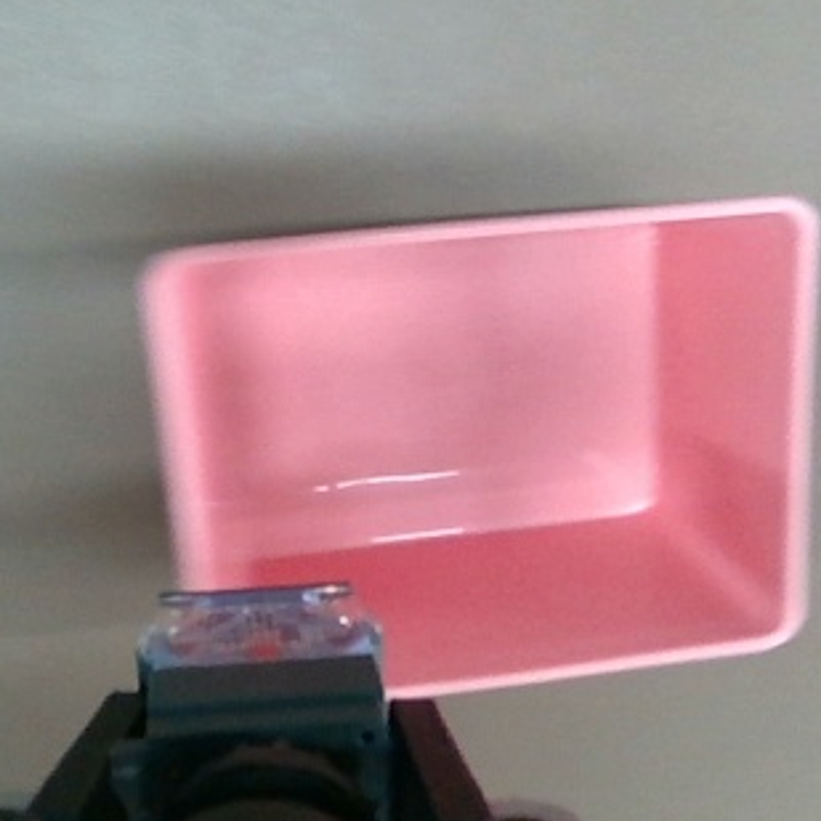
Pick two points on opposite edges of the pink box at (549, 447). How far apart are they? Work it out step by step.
True size ≈ 16.2 cm
Endpoints: (166, 483), (809, 424)
Size in pixels = √((809 − 166)² + (483 − 424)²) = 646 px
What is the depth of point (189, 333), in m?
0.283
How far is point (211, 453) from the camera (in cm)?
29.3
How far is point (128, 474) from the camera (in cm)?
29.3
